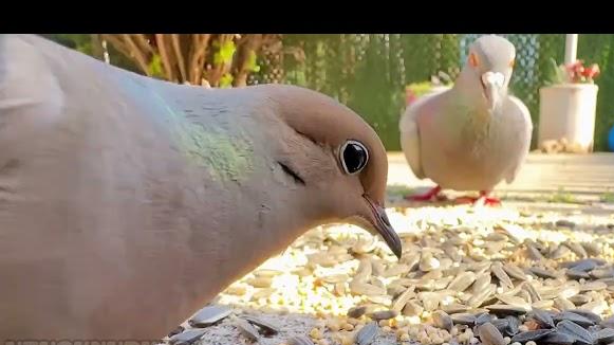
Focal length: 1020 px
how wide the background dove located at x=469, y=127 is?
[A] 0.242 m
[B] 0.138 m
B
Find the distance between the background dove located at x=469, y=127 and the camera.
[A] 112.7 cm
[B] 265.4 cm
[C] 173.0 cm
A
